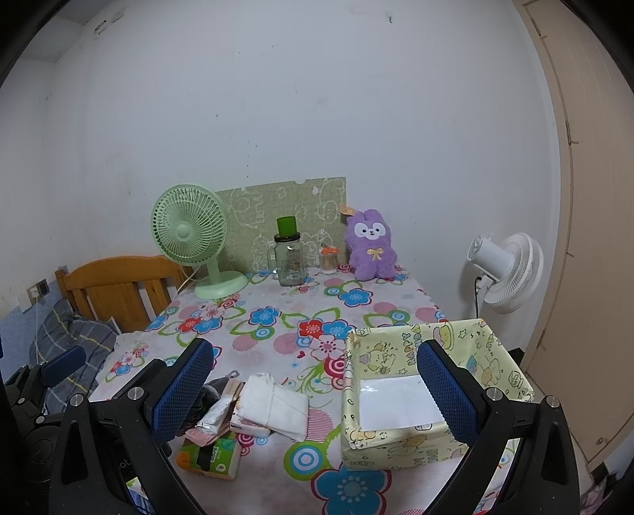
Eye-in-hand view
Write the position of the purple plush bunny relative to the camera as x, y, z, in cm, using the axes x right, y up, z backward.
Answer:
(15.2, 9.9, -67.7)
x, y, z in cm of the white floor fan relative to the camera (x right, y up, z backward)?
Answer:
(64.2, 1.5, -60.6)
